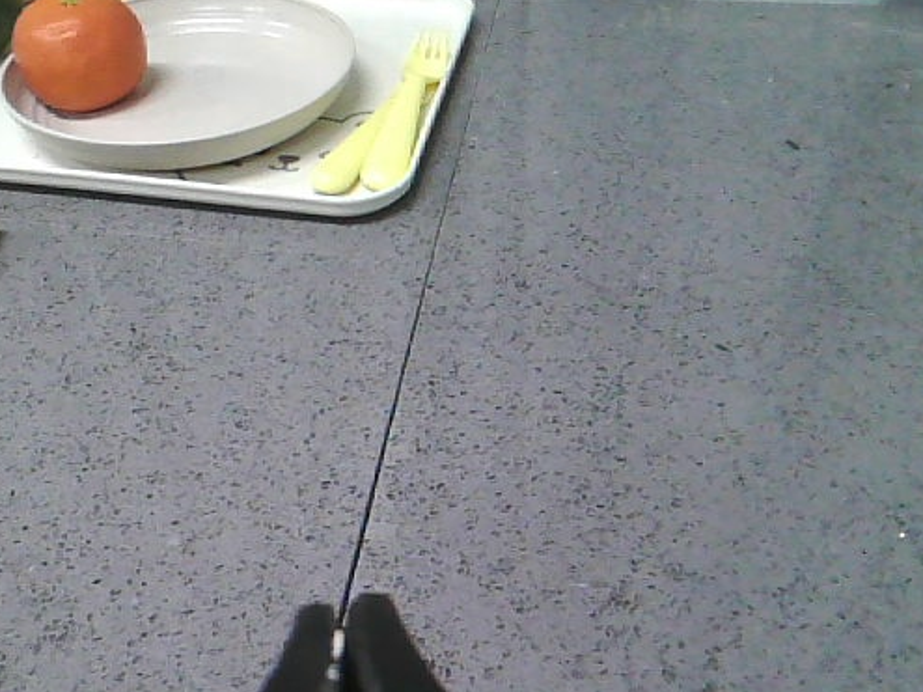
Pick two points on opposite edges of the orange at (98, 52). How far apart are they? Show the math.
Actual size ≈ 7.0 cm
Endpoints: (13, 52), (146, 52)
Size in the image = 146 − 13 = 133 px
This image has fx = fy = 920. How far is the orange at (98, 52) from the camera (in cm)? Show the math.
Distance from the camera = focal length × actual size / size in the image = 920 × 7.0 / 133 = 48.4 cm
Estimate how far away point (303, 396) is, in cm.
36.1
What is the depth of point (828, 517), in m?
0.307
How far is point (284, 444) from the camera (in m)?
0.343
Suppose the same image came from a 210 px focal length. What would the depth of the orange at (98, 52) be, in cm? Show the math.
Distance from the camera = focal length × actual size / size in the image = 210 × 7.0 / 133 = 11.1 cm
